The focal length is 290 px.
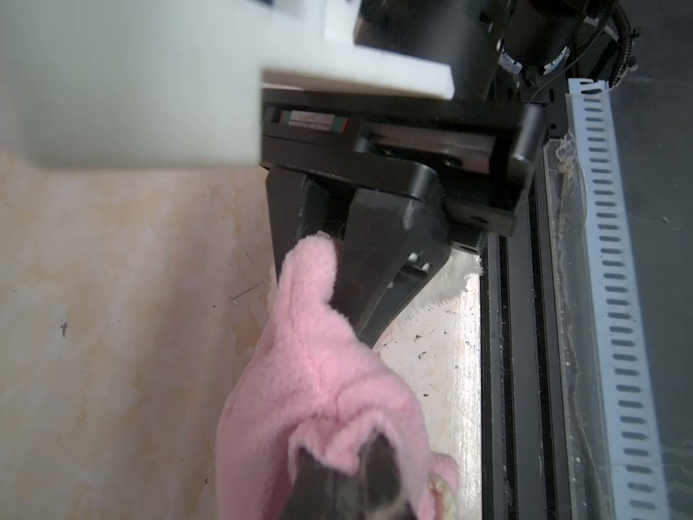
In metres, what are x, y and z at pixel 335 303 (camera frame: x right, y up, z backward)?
(-0.004, -0.013, -0.097)

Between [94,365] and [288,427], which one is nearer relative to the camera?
[288,427]

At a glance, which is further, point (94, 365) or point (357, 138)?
point (94, 365)

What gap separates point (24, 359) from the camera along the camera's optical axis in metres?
0.291

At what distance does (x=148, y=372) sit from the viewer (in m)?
0.280

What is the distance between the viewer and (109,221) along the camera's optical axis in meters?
0.317

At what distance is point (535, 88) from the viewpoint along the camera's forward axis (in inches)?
11.83

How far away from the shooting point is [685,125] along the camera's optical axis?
0.290m

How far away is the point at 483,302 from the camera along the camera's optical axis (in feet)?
0.897

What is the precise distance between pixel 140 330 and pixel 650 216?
0.503 m

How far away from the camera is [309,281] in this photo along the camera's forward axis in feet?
0.300

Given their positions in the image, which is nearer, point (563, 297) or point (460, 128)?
point (460, 128)

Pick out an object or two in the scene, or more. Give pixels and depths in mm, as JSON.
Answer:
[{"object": "pink shirt", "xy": [317, 391], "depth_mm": 80}]

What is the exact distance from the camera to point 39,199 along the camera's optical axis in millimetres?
330

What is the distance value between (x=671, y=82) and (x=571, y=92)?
10.1 centimetres

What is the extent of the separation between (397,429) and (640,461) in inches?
11.52

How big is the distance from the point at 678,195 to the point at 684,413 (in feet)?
0.593

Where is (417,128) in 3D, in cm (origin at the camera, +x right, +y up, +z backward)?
(2.1, 3.7, -8.5)
